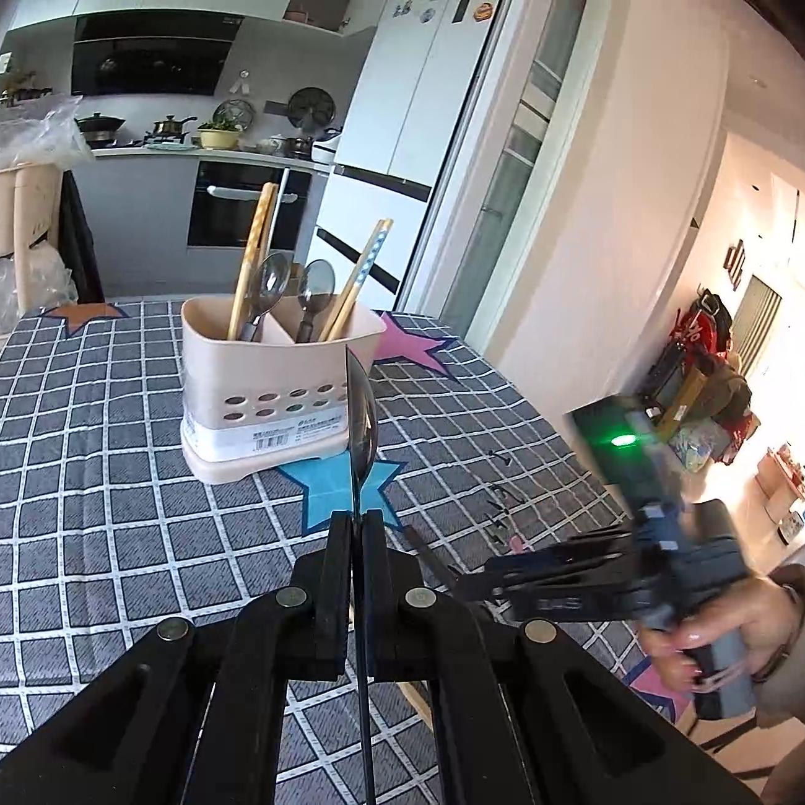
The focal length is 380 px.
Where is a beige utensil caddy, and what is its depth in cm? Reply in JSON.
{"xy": [280, 384], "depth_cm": 26.9}
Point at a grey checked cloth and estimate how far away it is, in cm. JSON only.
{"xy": [76, 508], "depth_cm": 23.3}
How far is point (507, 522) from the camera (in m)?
0.35
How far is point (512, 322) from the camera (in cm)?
77.1
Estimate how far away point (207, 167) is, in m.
1.42
